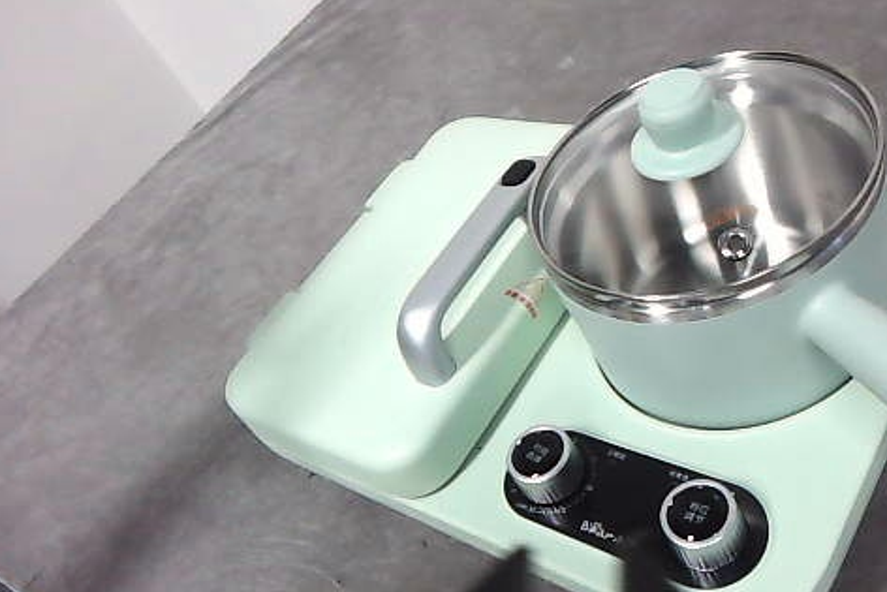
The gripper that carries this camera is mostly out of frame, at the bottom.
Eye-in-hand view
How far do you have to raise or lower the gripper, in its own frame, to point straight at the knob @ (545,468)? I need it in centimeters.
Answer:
Down by 11.4 cm.
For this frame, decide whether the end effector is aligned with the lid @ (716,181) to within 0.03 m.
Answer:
No.
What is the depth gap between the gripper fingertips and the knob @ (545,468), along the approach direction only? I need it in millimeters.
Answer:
Approximately 245 mm.
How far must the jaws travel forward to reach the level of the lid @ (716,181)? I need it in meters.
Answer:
Approximately 0.250 m.
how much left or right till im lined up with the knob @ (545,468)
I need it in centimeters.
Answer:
Left by 1.2 cm.
